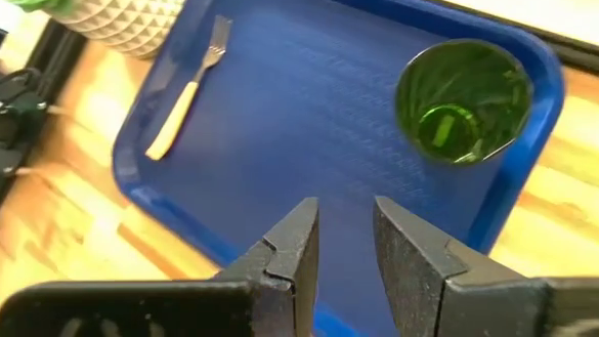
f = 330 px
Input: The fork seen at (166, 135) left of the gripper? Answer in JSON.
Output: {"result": true}
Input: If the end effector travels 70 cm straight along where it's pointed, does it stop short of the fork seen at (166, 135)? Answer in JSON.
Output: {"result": false}
